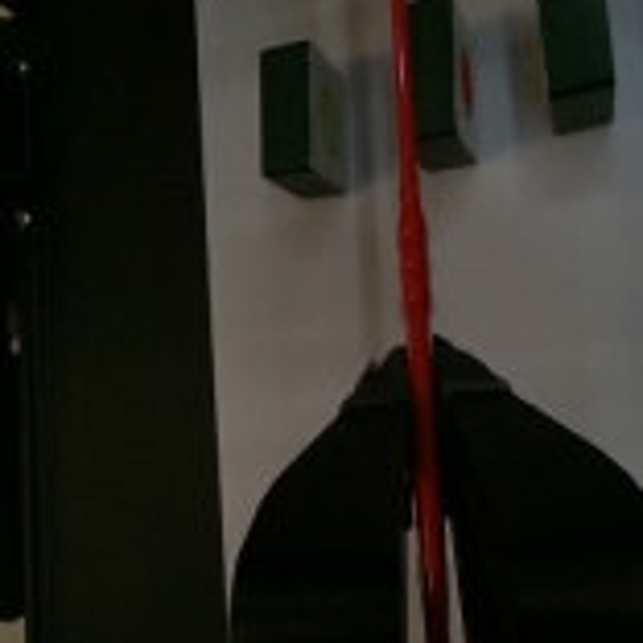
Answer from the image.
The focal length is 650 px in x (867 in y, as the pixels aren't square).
Input: distance from the spot at (397, 302) to the spot at (422, 430), in centimetres? A rough figure will do. Say it as you would aloud.
Output: fifteen centimetres
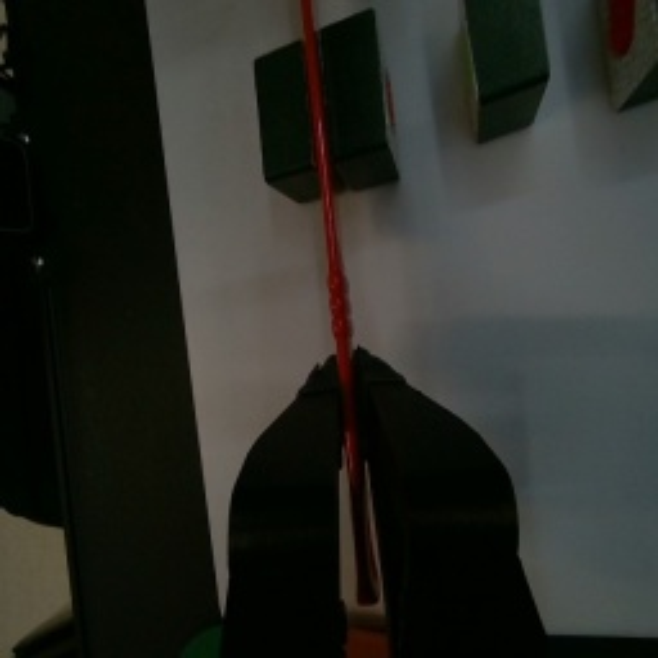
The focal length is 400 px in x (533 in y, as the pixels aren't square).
Input: distance from the spot at (574, 137) to the spot at (451, 294), in centimetres? A rough figure will do. Say it as you would aloud.
Output: six centimetres
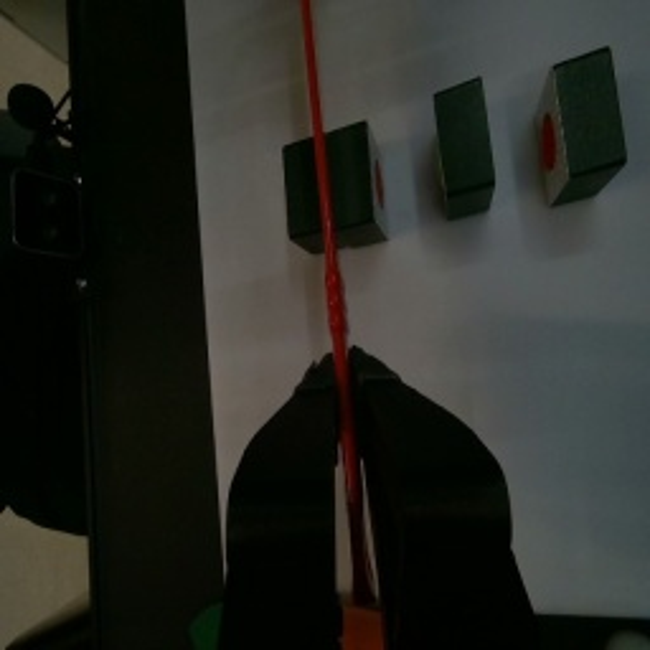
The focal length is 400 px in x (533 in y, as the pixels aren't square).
Input: distance from the spot at (321, 521) to the spot at (354, 232), in centimetres? A rough figure will do. Say it as you would aloud.
Output: fourteen centimetres
